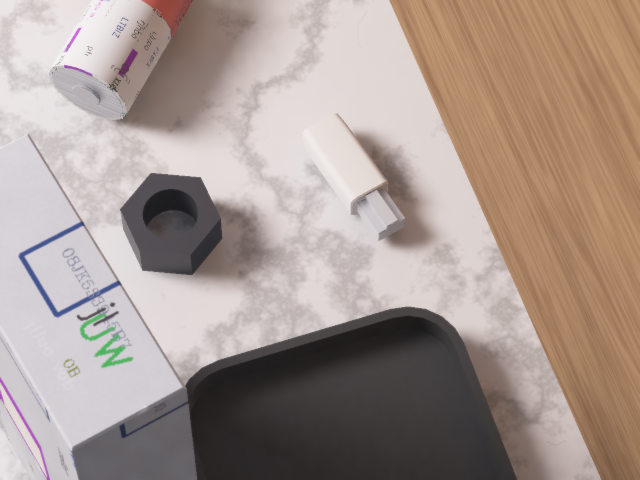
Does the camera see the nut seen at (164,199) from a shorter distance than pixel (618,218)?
nope
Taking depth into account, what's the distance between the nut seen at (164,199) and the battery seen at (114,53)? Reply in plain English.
That's roughly 5.7 cm.
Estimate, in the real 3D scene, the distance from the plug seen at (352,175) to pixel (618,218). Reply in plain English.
17.7 cm or so.
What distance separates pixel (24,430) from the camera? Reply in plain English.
It's 74.6 cm away.
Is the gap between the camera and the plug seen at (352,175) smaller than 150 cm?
yep
